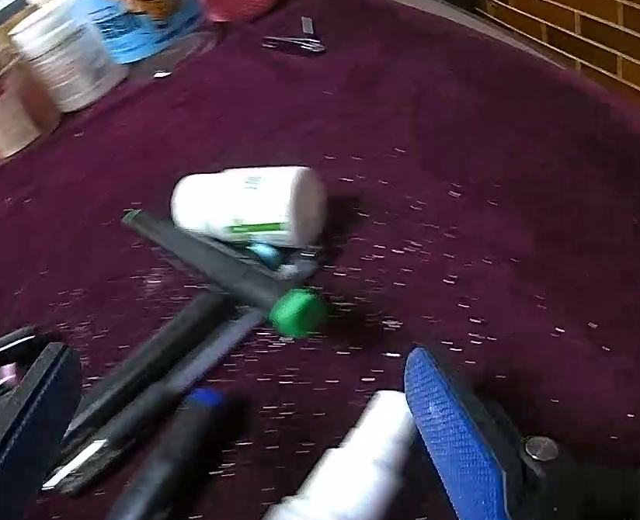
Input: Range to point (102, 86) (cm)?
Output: Around 41.0 cm.
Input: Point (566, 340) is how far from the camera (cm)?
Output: Around 14.4 cm.
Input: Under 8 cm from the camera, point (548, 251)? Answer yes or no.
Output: No.
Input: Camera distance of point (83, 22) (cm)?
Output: Around 36.5 cm.
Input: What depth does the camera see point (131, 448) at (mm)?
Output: Around 162 mm.
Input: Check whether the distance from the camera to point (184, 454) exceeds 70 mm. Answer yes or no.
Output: Yes.
